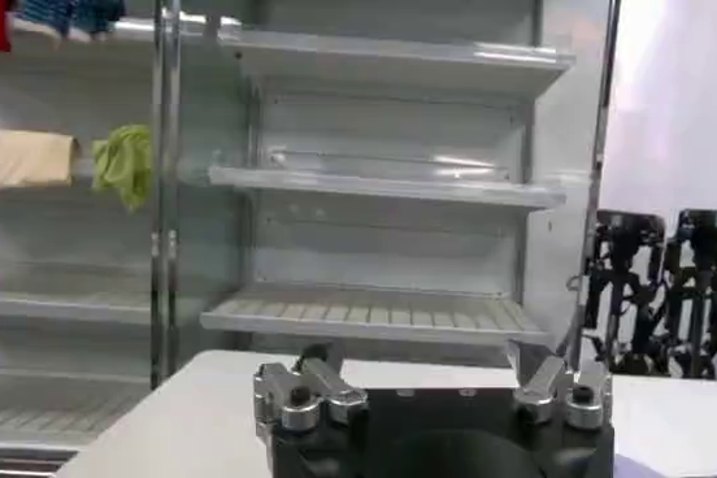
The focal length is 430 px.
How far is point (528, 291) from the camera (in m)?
1.43
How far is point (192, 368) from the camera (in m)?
0.64
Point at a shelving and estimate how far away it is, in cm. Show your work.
Location: (512, 70)
Endpoints: (228, 49), (560, 74)
Size in the image = sqrt((560 - 228)^2 + (74 - 49)^2) = 333 px
Actual size: about 86.9 cm
Distance = focal length * actual size / size in the image = 430 * 86.9 / 333 = 112.2 cm
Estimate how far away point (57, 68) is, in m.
1.35
